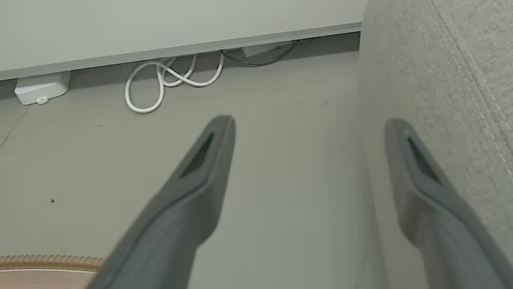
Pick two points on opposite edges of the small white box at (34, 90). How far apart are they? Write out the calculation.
True size ≈ 9.9 cm
Edges: (16, 93), (68, 85)
Size in pixels = √((68 - 16)² + (93 - 85)²) = 53 px
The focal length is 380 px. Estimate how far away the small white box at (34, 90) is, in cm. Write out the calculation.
Depth = focal length · true size / size in pixels = 380 · 9.9 / 53 = 71.0 cm
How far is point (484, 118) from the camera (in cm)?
18.5
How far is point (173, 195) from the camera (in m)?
0.078
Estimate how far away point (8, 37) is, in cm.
67.0
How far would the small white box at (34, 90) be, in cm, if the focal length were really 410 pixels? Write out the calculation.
Depth = focal length · true size / size in pixels = 410 · 9.9 / 53 = 76.6 cm
